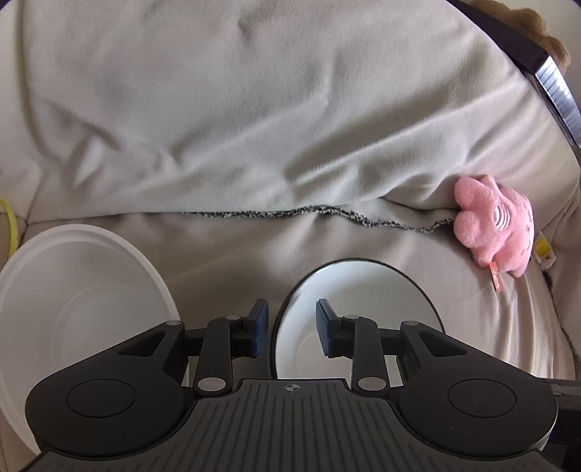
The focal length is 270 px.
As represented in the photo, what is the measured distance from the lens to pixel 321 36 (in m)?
0.18

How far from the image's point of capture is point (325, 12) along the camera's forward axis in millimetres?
160

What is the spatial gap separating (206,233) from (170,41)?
0.578ft

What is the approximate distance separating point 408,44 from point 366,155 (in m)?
0.13

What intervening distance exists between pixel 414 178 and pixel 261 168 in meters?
0.19

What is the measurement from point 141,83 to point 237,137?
108 millimetres

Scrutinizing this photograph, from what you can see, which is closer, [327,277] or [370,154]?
[327,277]

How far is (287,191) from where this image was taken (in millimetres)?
284

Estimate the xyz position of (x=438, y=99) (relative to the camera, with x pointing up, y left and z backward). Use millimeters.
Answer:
(147, -156, -229)

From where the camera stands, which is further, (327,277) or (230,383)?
(327,277)

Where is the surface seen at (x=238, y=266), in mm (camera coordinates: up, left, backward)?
(-24, 45, -232)

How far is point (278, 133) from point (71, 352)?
271 mm

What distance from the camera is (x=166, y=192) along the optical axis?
0.810 feet

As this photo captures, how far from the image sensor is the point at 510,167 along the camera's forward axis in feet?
1.11

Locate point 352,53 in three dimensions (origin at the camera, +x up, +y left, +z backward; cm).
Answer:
(16.1, -5.3, -19.2)

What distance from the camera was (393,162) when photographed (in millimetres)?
285

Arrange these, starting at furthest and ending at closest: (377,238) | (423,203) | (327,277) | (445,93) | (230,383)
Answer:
(423,203), (377,238), (445,93), (327,277), (230,383)

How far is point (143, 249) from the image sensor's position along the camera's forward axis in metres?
0.22

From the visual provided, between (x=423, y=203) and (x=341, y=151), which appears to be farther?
(x=423, y=203)

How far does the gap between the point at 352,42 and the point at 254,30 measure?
8.3 cm

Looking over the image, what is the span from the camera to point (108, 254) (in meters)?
0.13

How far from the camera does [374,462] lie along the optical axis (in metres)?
0.04

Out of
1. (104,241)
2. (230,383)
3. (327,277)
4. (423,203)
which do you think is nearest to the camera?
(230,383)
